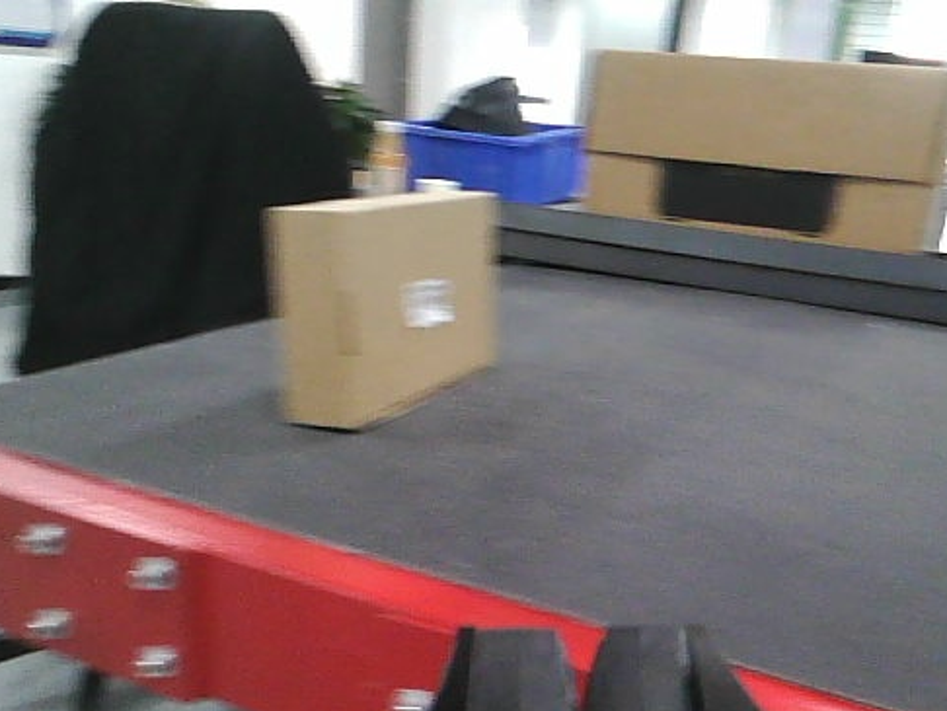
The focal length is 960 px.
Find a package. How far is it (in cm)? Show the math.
Position in the image: (382, 281)
Opposite edges: (379, 198), (398, 414)
Apparent span = √((398 - 379)² + (414 - 198)²) = 217 px
Physical span ≈ 15.3 cm
Distance from the camera = focal length · physical span / apparent span = 960 · 15.3 / 217 = 67.7 cm
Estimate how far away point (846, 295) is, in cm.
138.1
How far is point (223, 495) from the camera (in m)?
0.531
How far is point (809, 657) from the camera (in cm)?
42.8
